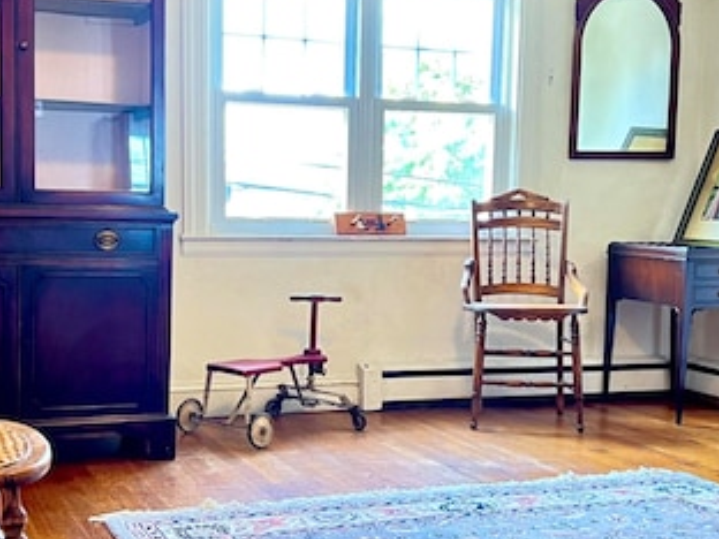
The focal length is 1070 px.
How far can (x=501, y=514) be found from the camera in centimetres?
313

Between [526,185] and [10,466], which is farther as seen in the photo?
[526,185]

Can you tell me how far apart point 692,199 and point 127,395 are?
3.01m

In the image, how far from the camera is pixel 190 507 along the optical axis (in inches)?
125

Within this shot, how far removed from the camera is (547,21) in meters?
5.06

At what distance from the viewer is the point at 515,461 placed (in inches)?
152

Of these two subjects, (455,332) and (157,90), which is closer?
(157,90)

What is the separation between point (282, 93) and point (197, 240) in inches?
29.7

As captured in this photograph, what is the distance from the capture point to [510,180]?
5065 millimetres

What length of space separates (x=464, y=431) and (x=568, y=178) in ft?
4.77

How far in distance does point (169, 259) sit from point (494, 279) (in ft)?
5.82

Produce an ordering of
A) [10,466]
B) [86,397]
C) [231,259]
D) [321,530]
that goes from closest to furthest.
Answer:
[10,466] → [321,530] → [86,397] → [231,259]

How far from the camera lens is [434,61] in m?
4.96

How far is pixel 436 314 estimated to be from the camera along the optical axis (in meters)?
4.96

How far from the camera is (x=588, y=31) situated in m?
5.13

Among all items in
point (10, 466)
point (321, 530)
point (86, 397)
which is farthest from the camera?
point (86, 397)

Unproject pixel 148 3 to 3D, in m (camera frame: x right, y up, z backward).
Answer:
(-0.74, 0.94, -3.79)

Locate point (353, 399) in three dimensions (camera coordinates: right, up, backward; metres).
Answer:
(-0.03, -0.58, -4.77)

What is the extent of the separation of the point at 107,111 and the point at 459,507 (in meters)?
1.88

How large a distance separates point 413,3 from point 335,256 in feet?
4.02

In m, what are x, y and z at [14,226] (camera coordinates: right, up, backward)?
(-1.14, 0.14, -3.55)

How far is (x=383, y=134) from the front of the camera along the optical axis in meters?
4.86

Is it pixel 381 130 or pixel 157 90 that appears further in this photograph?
pixel 381 130
